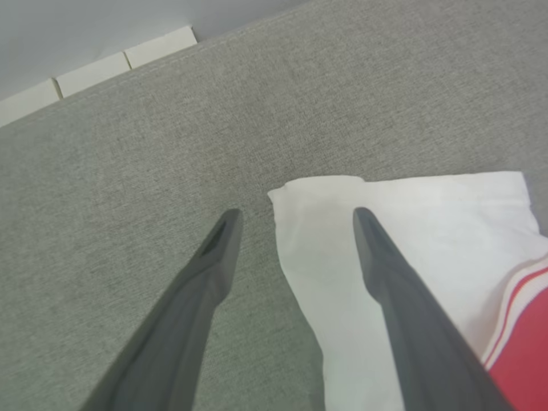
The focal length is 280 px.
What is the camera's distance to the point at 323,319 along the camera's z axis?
5.68 inches

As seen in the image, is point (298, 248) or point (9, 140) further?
point (9, 140)

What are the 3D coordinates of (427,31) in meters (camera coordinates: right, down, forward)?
(0.095, -0.109, 0.157)

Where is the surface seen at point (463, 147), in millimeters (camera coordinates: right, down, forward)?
(109, -33, 146)

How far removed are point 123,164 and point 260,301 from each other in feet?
0.351

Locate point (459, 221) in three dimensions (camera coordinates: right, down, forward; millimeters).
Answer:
(100, 9, 140)

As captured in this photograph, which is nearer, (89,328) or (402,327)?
(402,327)

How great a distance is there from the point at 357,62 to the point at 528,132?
0.111 m

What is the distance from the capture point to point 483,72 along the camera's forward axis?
5.93 inches

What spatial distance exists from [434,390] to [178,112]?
16.8 cm

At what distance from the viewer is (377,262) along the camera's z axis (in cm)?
7.7

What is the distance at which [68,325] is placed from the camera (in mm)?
158

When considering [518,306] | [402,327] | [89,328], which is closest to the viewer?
[402,327]

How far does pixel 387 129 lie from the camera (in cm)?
15.1

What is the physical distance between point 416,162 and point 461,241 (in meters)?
0.049

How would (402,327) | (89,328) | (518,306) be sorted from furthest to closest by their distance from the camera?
(89,328)
(518,306)
(402,327)

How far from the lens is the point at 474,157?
0.477 feet

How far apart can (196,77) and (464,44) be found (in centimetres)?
16.6

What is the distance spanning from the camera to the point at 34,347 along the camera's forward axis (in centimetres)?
15.9

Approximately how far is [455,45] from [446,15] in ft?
0.074

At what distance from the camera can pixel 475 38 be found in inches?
6.06

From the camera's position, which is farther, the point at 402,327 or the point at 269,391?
the point at 269,391

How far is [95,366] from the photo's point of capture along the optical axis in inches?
6.11
